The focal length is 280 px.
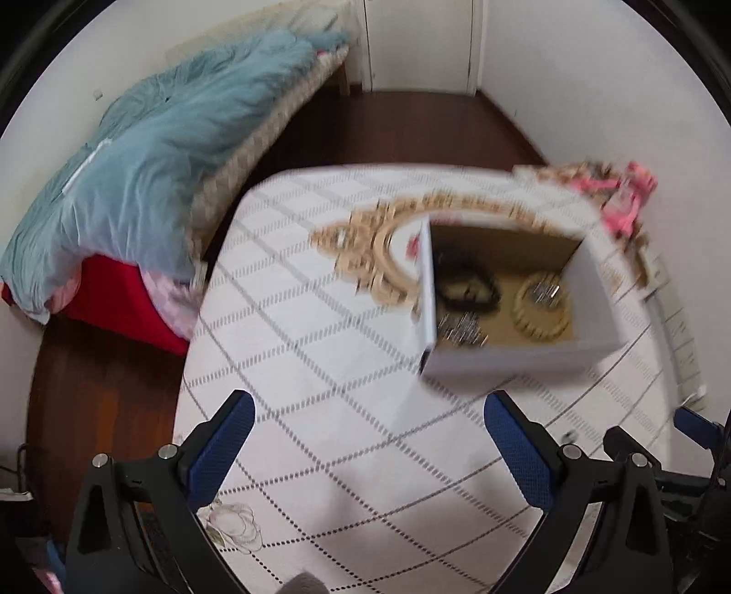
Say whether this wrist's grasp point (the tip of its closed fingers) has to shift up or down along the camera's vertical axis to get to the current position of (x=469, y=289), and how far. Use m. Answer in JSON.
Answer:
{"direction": "up", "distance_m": 0.056}

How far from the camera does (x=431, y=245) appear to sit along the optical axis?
25.5cm

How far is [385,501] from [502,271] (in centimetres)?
25.2

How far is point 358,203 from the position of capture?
356 mm

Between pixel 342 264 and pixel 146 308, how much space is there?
0.396 meters

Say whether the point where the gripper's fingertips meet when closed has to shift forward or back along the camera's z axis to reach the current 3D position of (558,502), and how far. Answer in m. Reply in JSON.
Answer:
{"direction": "back", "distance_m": 0.087}

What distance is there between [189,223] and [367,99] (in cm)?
194.0

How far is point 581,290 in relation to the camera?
22.8 cm

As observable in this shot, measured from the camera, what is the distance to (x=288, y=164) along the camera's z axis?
121.7 centimetres

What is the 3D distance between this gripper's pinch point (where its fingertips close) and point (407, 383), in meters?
0.116

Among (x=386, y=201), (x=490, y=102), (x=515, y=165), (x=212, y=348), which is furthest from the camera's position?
(x=490, y=102)

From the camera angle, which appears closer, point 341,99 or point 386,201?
point 386,201

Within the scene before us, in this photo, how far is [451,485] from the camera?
190mm

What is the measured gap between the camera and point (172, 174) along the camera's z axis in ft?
1.009

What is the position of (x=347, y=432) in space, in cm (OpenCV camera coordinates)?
(-1.6, 10.2, 21.9)

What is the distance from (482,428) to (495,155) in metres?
1.458

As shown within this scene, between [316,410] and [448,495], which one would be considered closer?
[448,495]

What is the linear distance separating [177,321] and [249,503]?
0.354m

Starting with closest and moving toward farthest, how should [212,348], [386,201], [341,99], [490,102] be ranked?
[212,348] < [386,201] < [490,102] < [341,99]

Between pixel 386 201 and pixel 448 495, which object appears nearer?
pixel 448 495

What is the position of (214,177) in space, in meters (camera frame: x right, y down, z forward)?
(-0.294, -0.254, 0.438)

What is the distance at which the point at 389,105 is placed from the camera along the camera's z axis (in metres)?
1.575

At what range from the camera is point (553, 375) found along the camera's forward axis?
22.5 centimetres

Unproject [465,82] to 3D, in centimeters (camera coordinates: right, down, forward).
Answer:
(80.2, -185.3, 162.2)

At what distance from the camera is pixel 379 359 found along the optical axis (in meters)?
0.250

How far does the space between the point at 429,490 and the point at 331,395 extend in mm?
119

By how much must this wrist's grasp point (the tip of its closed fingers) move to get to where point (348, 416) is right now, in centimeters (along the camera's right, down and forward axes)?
(-1.5, 5.6, 9.6)
